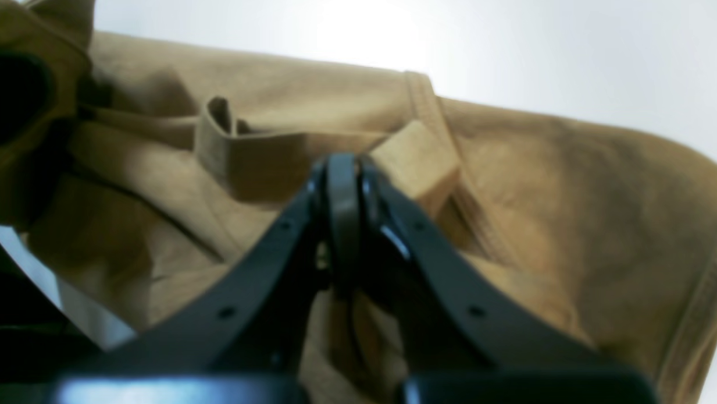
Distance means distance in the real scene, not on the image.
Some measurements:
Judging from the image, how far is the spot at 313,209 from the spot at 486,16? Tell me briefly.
Estimated: 11.6 centimeters.

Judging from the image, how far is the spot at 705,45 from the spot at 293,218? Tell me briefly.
Estimated: 15.1 centimeters.

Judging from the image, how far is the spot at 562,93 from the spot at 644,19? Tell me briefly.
Estimated: 3.8 centimeters.

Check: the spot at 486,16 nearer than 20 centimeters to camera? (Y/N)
Y

